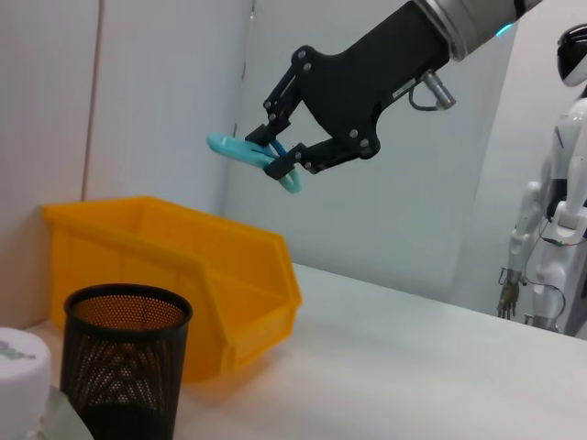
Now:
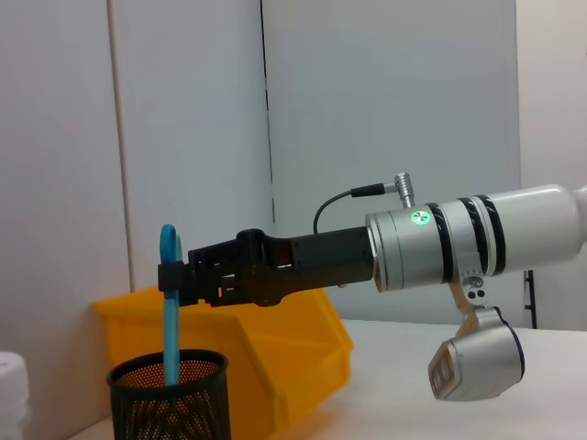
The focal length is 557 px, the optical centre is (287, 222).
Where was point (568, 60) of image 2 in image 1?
[538, 40]
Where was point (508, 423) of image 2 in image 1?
[430, 400]
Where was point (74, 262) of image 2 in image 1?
[29, 161]
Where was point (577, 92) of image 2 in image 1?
[537, 73]
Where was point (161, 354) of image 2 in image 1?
[121, 285]
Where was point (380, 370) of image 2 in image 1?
[315, 322]
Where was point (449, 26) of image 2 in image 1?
out of view
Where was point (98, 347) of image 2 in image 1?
[39, 253]
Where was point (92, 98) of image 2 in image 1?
out of view
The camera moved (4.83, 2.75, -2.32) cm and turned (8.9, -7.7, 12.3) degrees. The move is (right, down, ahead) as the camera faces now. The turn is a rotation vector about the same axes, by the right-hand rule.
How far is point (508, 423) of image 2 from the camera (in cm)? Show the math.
In image 1: (430, 400)
Lens distortion: small
Without the rotation = (430, 400) rotated by (-8.9, 7.7, -12.3) degrees = (574, 465)
Shift in x = 574 - 508 = 66 px
Pixels from centre = 574 - 287 = 287 px
Depth = (focal length * move right - pixels from centre * move ahead) / shift = (557 * 4.83 - 287 * (-2.32)) / 66 = (2690.31 - (-665.84)) / 66 = 3356.15 / 66 = 50.9 cm
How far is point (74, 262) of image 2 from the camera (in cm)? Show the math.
In image 1: (29, 161)
Lens distortion: small
Without the rotation = (29, 161) rotated by (-8.9, 7.7, -12.3) degrees = (117, 294)
Shift in x = 117 - 74 = 43 px
Pixels from centre = 117 - 287 = -170 px
Depth = (focal length * move right - pixels from centre * move ahead) / shift = (557 * 4.83 - (-170) * (-2.32)) / 43 = (2690.31 - 394.4) / 43 = 2295.91 / 43 = 53.4 cm
